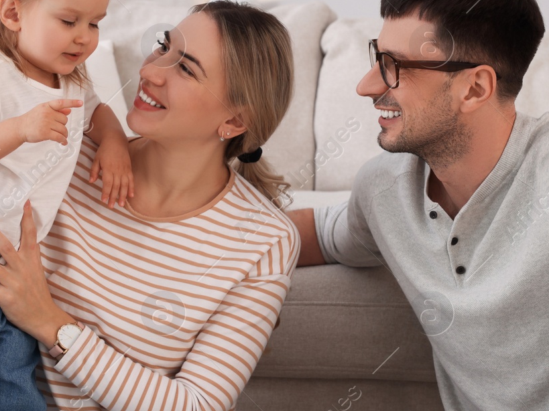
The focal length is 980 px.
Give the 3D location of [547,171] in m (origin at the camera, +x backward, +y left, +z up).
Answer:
(-1.21, -0.34, 0.04)

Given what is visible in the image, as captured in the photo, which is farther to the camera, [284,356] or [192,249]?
[284,356]

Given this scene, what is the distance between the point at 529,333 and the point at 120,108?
47.4 inches

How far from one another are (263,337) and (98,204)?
0.29 m

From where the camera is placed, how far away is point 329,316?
156 centimetres

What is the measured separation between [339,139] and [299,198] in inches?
9.4

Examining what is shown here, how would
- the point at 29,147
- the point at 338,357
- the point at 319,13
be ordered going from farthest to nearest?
1. the point at 319,13
2. the point at 338,357
3. the point at 29,147

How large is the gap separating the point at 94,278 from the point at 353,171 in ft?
3.18

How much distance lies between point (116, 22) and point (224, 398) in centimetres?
137

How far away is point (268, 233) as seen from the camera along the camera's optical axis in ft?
4.31

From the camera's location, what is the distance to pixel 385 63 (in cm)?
128

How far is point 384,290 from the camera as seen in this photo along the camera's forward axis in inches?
61.0

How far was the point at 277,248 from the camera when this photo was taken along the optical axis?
1306mm

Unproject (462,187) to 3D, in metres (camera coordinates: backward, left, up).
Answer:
(-1.30, -0.25, 0.02)

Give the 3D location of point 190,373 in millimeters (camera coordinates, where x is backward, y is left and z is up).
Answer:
(-1216, 103, -207)

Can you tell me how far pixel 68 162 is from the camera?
128 centimetres

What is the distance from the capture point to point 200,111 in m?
1.29

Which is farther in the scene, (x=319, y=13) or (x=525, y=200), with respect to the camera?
(x=319, y=13)

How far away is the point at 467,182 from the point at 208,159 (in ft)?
1.16

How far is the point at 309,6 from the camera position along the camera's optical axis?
7.57 feet

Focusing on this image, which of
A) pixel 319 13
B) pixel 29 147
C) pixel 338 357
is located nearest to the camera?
pixel 29 147

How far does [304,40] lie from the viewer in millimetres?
2240
